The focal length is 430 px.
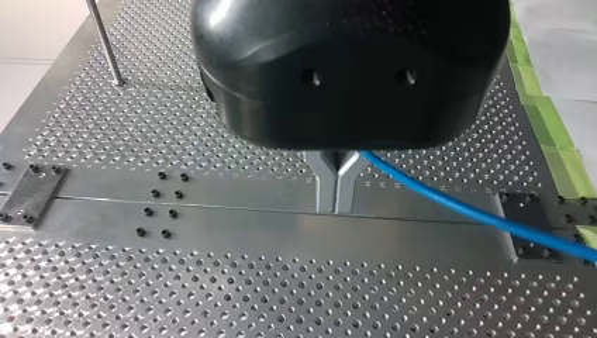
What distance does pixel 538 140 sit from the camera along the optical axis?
2.087 feet

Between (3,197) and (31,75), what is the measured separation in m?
1.475

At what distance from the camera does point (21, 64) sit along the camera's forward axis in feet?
5.901

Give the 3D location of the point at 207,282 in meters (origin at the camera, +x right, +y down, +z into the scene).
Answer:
(-0.107, 0.112, 0.479)

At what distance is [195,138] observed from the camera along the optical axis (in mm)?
624

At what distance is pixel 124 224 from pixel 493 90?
1.968ft

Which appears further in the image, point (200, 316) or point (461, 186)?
point (461, 186)

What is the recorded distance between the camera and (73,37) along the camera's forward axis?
786mm

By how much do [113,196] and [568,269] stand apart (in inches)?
22.10

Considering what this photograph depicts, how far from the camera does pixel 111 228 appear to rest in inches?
20.54

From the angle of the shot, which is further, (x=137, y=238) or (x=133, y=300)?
(x=137, y=238)

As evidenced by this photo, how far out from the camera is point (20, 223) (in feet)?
1.696

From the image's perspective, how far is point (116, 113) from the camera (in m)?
0.655

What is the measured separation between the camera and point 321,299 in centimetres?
46.9

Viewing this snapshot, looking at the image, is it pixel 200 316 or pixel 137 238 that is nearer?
pixel 200 316

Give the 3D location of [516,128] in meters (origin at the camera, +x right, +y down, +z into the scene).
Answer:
(0.323, -0.081, 0.652)

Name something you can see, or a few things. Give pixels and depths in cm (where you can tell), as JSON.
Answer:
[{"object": "counter", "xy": [213, 282], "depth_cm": 48.2}, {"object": "blue cable", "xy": [494, 217]}]

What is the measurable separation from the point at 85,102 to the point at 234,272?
39.4 cm
